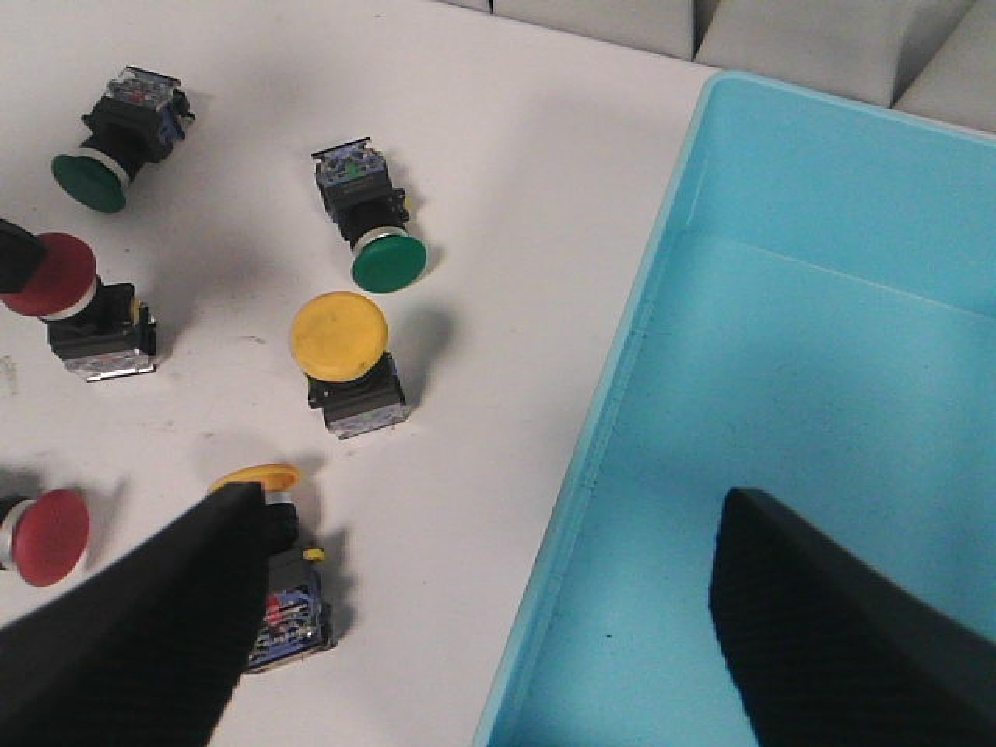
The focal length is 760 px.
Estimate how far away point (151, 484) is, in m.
0.355
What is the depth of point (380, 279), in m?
0.387
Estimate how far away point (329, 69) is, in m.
0.467
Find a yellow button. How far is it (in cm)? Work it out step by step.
Position in the image: (340, 327)
Edges: (291, 336), (386, 336)
Size in pixels = 386 - 291 = 95 px
Real size ~ 3.7 cm
Distance = focal length * real size / size in pixels = 760 * 3.7 / 95 = 29.6 cm
